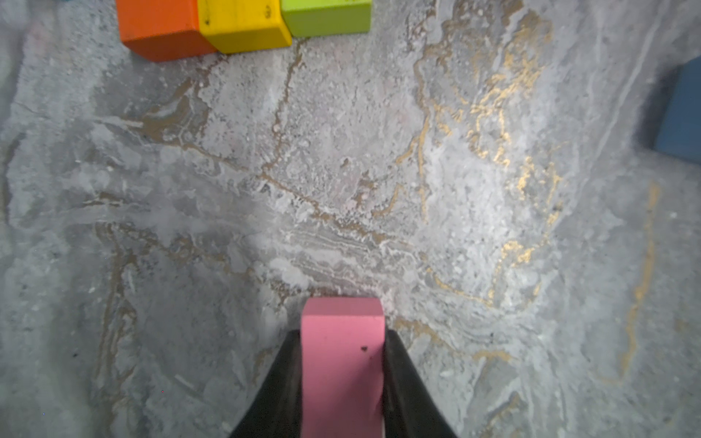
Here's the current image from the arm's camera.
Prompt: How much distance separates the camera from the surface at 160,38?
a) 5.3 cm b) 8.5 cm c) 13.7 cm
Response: b

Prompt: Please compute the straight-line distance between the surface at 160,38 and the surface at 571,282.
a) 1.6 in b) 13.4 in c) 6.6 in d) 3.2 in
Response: c

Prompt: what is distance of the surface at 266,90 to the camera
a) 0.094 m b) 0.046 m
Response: a

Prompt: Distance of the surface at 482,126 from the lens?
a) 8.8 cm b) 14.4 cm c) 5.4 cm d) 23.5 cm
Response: a

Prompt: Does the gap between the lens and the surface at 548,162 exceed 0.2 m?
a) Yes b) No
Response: b

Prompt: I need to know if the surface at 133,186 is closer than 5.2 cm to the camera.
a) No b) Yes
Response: a

